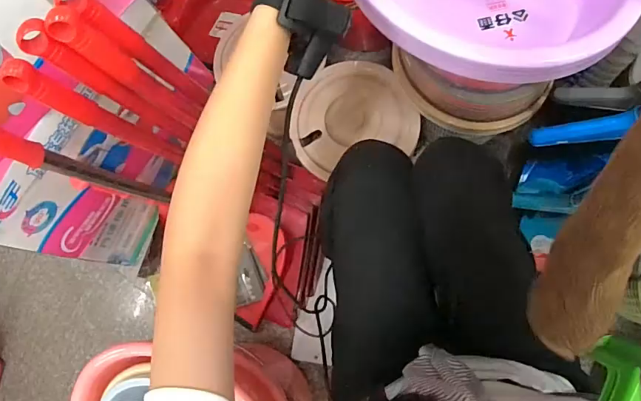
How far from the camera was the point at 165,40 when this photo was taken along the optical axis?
2.105ft

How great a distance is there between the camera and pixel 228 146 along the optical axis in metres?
0.310

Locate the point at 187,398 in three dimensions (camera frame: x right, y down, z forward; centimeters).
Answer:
(-7.7, 11.6, 23.5)

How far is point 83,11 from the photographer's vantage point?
1.015 feet

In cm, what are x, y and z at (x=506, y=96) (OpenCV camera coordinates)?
(27.0, -14.6, 60.6)

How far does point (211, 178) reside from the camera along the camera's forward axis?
305mm

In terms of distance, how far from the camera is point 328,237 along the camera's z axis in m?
0.592

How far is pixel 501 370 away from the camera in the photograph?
47.3cm

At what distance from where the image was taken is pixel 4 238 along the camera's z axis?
605 mm

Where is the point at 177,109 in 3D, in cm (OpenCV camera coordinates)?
(-15.8, -9.4, 47.1)

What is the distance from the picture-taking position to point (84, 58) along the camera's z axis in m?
0.342

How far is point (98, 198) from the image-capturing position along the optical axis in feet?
2.475

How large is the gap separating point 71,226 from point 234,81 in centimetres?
58.9
